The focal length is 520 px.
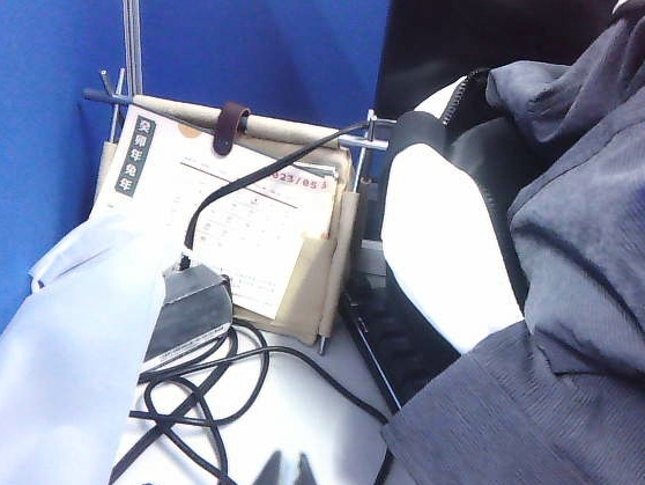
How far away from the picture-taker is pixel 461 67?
0.420m

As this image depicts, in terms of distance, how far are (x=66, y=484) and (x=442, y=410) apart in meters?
0.182

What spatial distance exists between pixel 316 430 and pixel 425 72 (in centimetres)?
28.6

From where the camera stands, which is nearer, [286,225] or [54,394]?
[54,394]

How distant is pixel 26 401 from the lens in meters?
0.277

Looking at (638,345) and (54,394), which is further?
(54,394)

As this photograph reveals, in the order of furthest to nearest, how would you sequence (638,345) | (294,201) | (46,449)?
(294,201), (46,449), (638,345)

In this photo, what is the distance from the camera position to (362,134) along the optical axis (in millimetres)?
392

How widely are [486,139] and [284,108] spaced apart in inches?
11.47

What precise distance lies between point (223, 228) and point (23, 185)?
5.16 inches

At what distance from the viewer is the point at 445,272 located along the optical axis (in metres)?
0.247

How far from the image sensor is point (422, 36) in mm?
409

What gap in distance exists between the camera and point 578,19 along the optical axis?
39.9cm

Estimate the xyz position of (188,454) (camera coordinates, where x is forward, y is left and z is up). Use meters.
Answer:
(0.287, 0.072, -0.115)

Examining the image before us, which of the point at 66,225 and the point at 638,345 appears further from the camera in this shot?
the point at 66,225

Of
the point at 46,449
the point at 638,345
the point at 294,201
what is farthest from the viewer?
the point at 294,201

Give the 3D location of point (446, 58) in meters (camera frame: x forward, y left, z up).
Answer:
(0.417, -0.099, 0.146)

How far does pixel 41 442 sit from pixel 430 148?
0.253m

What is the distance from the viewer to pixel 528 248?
0.758 ft

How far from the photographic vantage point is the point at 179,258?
385 mm

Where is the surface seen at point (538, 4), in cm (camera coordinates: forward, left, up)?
(39.7, -16.3, 18.0)

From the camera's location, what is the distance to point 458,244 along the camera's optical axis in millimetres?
249

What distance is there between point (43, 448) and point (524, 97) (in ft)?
1.070
